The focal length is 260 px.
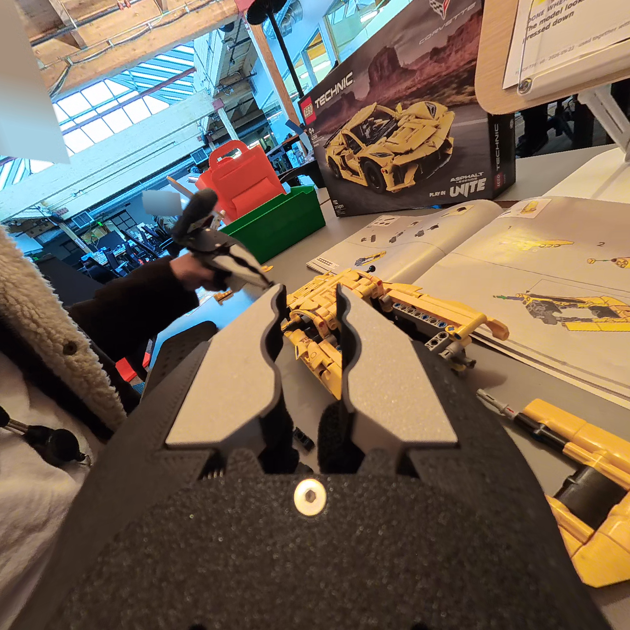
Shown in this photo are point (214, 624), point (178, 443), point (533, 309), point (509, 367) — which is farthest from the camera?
point (533, 309)

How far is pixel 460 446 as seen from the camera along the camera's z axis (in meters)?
0.062

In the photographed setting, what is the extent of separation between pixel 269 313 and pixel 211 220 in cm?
125.5

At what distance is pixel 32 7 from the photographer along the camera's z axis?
288.7 centimetres

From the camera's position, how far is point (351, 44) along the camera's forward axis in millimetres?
4719

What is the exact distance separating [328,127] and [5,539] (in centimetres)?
69.9

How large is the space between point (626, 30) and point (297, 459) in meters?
0.411

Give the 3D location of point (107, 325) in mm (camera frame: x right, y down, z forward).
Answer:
(-346, 17, 441)

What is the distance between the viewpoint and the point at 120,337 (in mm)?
457

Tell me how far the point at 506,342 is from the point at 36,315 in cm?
42.6

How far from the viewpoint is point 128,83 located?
4850mm

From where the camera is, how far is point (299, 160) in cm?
415.2

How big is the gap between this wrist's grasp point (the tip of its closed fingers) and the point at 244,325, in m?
0.060

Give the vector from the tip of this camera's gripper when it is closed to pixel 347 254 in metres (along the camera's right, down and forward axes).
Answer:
(0.059, -0.092, 0.318)

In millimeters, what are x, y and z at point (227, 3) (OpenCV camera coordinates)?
(-1331, -4748, 4023)

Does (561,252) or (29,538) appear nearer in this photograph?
(29,538)

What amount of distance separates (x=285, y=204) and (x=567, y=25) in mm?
501

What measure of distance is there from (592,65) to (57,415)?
1.923 feet

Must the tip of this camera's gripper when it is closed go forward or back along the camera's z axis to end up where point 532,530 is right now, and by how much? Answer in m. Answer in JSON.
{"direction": "back", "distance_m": 0.104}

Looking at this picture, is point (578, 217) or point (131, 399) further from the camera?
point (131, 399)

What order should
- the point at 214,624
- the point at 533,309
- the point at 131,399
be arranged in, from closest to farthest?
the point at 214,624, the point at 533,309, the point at 131,399

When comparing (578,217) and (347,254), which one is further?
(347,254)

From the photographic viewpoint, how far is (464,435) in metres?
0.064

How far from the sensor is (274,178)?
1165 millimetres

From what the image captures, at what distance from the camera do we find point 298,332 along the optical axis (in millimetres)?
276

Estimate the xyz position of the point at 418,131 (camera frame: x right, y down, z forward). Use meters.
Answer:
(0.163, -0.289, 0.416)

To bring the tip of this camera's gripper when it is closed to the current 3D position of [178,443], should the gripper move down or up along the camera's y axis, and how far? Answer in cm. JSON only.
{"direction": "down", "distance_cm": 4.6}
